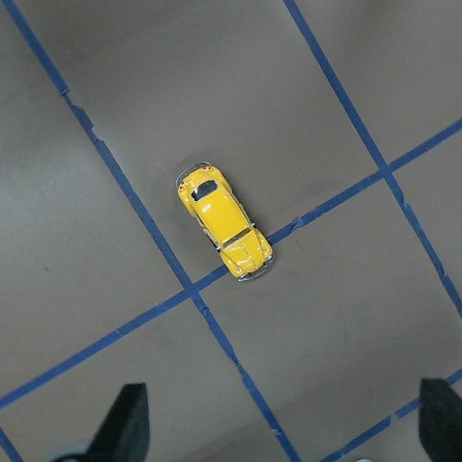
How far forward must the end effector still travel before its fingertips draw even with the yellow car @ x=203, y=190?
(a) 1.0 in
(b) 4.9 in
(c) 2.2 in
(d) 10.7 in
d
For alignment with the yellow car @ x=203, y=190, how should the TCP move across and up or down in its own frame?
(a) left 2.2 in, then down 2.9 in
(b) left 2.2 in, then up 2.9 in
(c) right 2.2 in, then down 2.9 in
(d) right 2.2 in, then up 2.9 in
b
